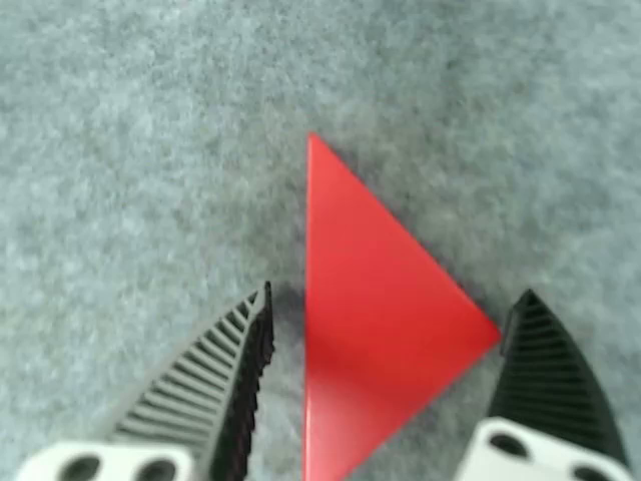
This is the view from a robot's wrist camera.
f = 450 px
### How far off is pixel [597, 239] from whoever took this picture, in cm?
11.9 cm.

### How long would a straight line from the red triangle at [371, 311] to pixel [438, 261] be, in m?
0.025 m.

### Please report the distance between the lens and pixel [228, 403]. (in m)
0.085 m.

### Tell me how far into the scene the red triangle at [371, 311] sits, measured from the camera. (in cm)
11.2 cm.

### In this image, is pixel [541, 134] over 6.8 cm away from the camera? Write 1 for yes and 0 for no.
1

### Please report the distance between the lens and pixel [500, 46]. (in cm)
11.5 cm.

